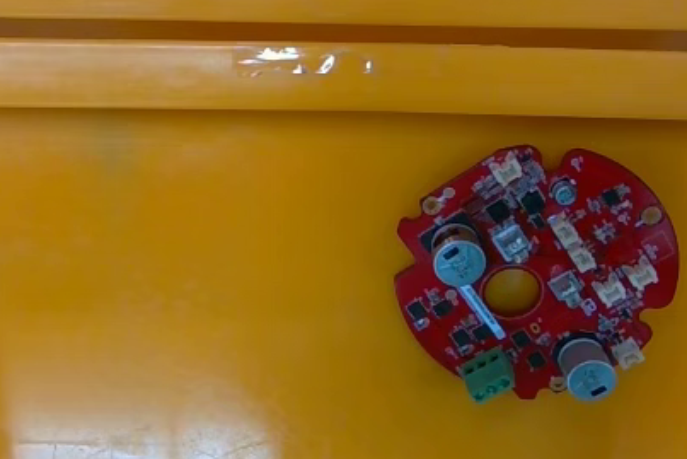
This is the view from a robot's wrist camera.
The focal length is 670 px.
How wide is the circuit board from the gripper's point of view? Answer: 8.8 centimeters.
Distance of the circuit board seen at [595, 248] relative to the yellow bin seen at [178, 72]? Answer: 14.6 centimeters.
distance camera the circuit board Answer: 21.7 centimeters.
